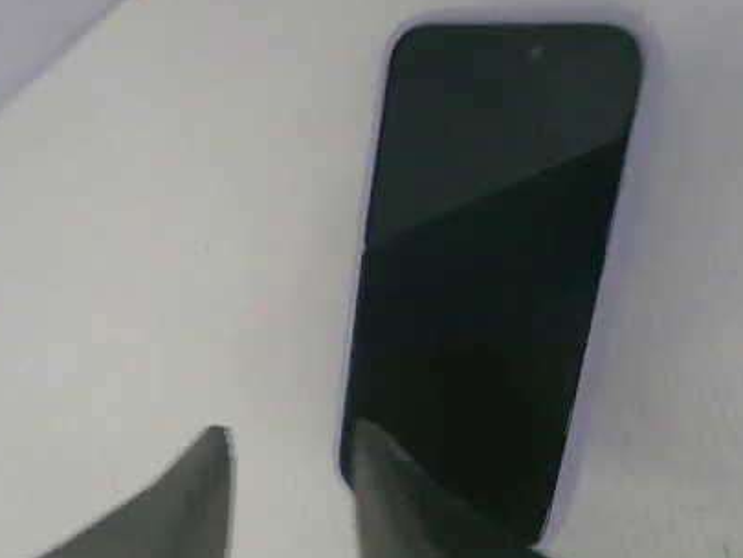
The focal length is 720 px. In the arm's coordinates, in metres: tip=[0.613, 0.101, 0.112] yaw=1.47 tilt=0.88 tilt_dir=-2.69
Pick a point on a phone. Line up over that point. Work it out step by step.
Phone: at (507, 118)
Spot straight below the gripper: (446, 370)
Error right in the picture ≈ 0.017 m
Error up in the picture ≈ 0.073 m
Picture right, in the arm's axes = (cos(yaw), sin(yaw)) = (cos(1.47), sin(1.47)) = (0.101, 0.995)
Picture up, in the arm's axes = (-sin(yaw), cos(yaw)) = (-0.995, 0.101)
Move = error right × picture right + error up × picture up = 0.017 × (0.101, 0.995) + 0.073 × (-0.995, 0.101) = (-0.071, 0.024) m
Goal = tip + move = (0.613, 0.101) + (-0.071, 0.024) = (0.542, 0.125) m
Distance to move = √((-0.071)² + 0.024²) = 0.075 m
Lined up to begin with (within 0.02 m)? 0.075 ≥ 0.02, so no
